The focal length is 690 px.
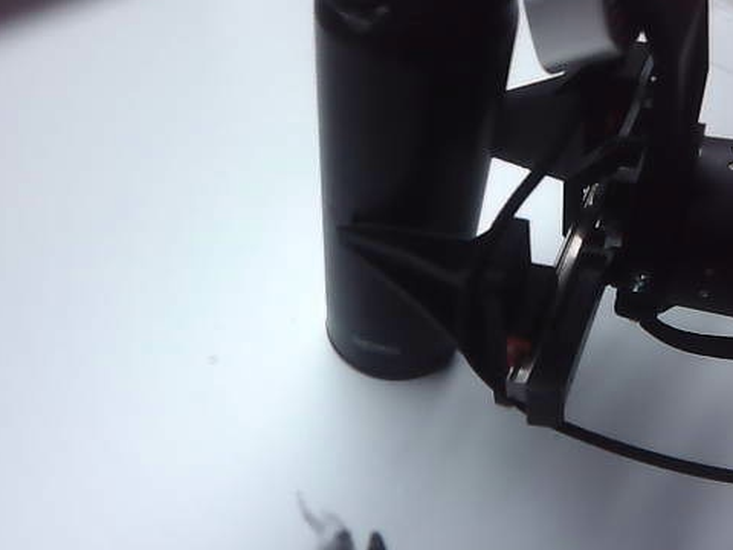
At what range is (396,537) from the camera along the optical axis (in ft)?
0.890

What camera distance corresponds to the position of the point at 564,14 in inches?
6.71

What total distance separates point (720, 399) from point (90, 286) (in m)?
0.307

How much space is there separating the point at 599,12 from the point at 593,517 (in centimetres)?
20.1

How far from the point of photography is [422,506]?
27.9cm

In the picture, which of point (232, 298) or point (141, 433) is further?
point (232, 298)

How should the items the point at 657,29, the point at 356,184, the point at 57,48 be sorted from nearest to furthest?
the point at 657,29
the point at 356,184
the point at 57,48

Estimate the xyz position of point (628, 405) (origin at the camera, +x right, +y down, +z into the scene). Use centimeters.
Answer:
(12.1, 6.0, 31.2)

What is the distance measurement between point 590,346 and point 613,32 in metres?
0.196

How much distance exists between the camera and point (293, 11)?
532mm

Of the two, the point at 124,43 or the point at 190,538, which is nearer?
the point at 190,538

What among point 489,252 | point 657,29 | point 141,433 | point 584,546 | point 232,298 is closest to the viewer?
point 657,29

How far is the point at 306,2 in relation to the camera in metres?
0.541

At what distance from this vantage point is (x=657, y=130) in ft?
0.641

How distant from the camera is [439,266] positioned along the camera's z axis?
22.6 cm

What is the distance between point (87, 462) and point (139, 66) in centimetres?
28.6

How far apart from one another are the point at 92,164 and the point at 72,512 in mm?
209

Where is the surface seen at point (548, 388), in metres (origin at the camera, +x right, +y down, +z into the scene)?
(0.053, 0.033, 0.198)

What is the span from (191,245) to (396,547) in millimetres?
190

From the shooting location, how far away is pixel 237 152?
1.388ft

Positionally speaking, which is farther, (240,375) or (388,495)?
(240,375)

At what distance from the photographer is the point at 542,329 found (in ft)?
0.680

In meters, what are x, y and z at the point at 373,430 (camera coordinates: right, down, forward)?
(0.003, 0.068, 0.302)
